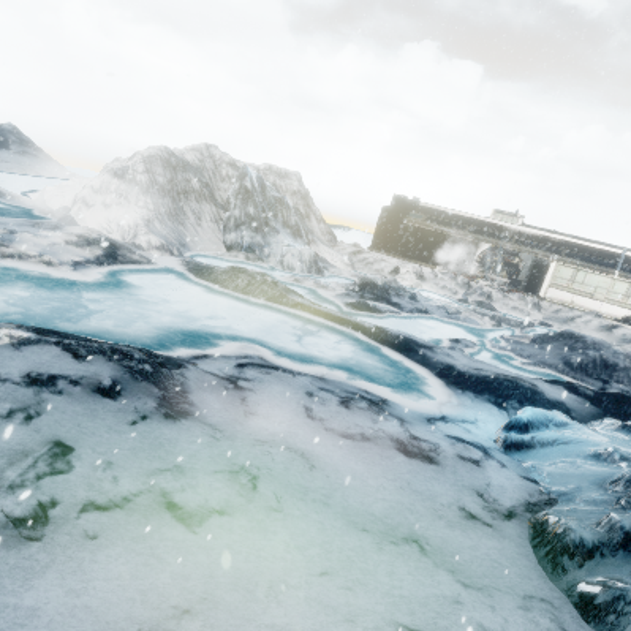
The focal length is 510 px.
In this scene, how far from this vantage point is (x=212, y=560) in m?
6.53

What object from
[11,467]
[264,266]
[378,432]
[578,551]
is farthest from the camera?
[264,266]

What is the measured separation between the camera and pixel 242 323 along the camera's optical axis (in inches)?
750

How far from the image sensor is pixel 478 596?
7125 millimetres

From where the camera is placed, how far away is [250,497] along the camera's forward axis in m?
7.94

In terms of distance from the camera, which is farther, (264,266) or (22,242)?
(264,266)

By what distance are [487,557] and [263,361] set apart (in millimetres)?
8293

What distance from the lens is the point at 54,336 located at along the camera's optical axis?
439 inches

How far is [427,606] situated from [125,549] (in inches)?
163

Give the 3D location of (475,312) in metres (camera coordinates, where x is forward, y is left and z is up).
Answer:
(30.38, -9.30, 0.07)

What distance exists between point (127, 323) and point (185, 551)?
35.5ft

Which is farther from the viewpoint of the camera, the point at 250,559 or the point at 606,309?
the point at 606,309

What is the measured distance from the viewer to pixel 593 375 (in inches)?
860

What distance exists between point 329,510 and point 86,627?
4177 millimetres

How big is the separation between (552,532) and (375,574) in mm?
3474

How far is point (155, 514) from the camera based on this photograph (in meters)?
7.02

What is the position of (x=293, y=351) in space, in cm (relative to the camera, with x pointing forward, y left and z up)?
(1717, 80, -129)

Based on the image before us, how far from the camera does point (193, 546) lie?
6.69 meters

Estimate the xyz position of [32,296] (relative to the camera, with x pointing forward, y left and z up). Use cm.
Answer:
(1629, 933, 59)

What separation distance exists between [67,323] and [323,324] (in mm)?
9845

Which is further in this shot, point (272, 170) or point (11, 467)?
point (272, 170)

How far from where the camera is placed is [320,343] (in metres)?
18.9

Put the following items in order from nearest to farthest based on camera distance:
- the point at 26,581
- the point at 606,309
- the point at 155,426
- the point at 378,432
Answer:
1. the point at 26,581
2. the point at 155,426
3. the point at 378,432
4. the point at 606,309
